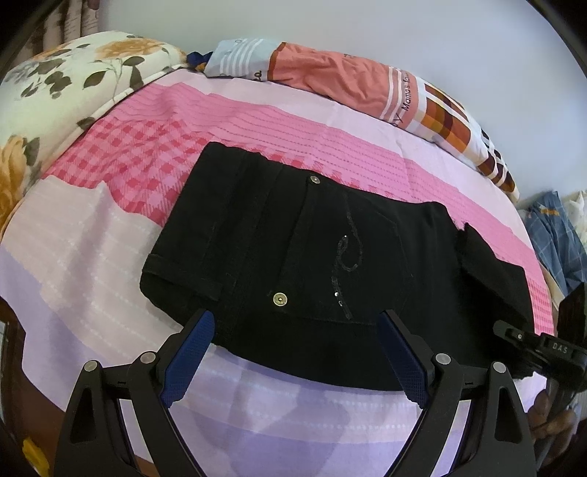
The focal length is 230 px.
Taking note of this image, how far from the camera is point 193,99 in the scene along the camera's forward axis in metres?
0.303

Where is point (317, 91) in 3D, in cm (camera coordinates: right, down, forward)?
(5.3, -35.0, 41.9)

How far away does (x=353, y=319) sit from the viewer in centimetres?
16.5

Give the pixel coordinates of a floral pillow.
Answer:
[55,109]

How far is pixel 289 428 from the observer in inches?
4.87

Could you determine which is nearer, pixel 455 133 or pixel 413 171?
pixel 413 171

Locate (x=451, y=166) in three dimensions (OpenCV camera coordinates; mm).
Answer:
(375, -193, 418)

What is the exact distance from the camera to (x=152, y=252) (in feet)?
0.427

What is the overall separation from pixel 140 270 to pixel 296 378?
0.150 m

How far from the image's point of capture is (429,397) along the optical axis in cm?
5.3

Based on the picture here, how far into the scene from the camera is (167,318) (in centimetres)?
14.6

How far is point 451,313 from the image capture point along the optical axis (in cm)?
19.2

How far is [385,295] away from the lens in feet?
0.594

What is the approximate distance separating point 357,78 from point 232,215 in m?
0.457

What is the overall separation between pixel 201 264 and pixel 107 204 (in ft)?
0.452

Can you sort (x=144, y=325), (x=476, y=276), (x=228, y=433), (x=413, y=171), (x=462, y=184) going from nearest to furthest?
1. (x=228, y=433)
2. (x=144, y=325)
3. (x=476, y=276)
4. (x=413, y=171)
5. (x=462, y=184)

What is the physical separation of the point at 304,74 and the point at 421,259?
456mm

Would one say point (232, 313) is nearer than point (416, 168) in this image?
Yes
